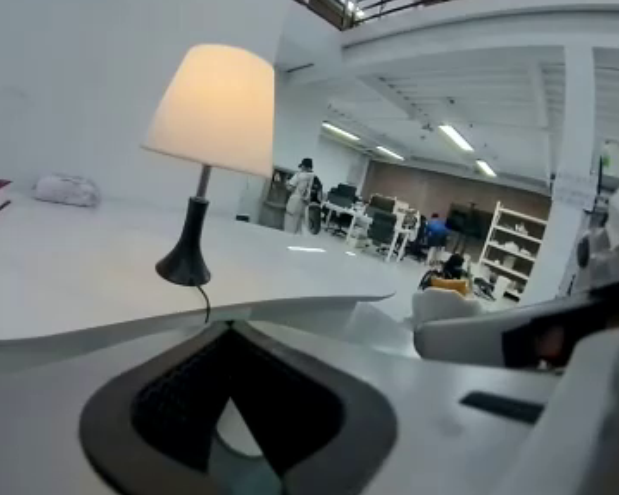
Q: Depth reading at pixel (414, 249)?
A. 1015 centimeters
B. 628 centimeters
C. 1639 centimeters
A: B
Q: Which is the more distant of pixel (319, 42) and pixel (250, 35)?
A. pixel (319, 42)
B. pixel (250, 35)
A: A
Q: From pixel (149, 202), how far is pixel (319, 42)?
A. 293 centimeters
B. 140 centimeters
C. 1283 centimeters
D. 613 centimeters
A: A
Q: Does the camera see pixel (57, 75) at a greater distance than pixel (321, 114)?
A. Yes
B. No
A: B
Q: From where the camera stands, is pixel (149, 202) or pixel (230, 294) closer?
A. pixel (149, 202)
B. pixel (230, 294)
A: B
